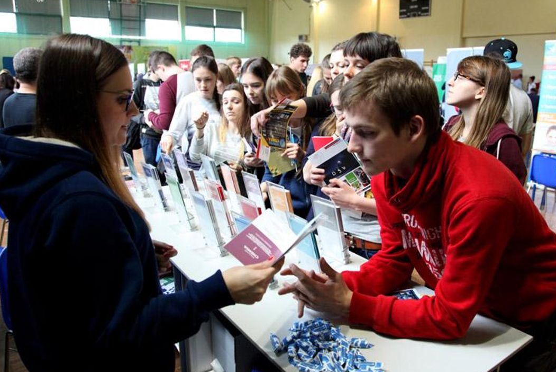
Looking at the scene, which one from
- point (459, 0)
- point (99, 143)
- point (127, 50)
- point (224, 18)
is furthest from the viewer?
point (224, 18)

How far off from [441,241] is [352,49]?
1.14 m

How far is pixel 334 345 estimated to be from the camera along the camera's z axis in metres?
1.12

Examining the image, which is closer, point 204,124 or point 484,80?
point 484,80

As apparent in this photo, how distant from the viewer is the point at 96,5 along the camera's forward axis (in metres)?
12.7

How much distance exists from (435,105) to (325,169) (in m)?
0.75

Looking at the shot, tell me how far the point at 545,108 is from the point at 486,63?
4.09 m

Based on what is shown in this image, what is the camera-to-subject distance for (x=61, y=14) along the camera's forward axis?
12.2 metres

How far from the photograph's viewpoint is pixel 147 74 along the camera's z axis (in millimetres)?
4907

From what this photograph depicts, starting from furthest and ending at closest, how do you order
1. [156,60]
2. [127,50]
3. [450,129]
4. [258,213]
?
[127,50], [156,60], [450,129], [258,213]

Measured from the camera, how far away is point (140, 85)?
4383 mm

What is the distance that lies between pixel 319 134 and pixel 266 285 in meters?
1.25

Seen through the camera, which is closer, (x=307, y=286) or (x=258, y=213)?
(x=307, y=286)

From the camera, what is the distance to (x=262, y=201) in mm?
2018

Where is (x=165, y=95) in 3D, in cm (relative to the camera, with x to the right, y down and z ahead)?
(-91, -73, 359)

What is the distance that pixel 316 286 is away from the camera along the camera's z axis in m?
1.16

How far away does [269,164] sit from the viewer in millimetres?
2221

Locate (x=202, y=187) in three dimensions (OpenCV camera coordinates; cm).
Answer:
(-37, 1, 222)

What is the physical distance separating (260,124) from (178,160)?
55 centimetres

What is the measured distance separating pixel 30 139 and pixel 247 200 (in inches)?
37.5

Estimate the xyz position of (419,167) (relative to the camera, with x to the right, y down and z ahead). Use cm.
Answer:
(34, -4, 107)

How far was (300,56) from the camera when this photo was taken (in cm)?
541

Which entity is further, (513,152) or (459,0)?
(459,0)
